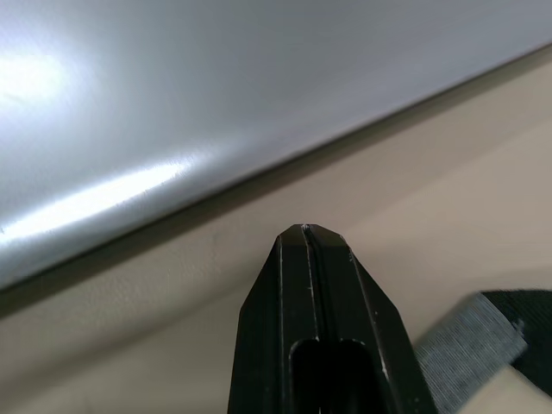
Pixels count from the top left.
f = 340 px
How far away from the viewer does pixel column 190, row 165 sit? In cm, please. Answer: Looking through the camera, pixel column 190, row 165 is about 9.1 cm away.
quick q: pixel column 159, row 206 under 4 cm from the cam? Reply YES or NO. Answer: NO.
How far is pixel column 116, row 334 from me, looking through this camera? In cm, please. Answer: Pixel column 116, row 334 lies at roughly 8.2 cm from the camera.
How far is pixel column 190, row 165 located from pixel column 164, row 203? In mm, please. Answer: In the real scene, pixel column 190, row 165 and pixel column 164, row 203 are separated by 12 mm, point to point.
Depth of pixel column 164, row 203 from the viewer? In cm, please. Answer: From the viewpoint of this photo, pixel column 164, row 203 is 8.9 cm away.
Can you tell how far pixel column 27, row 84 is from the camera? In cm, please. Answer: Measured from the camera, pixel column 27, row 84 is 8.6 cm away.
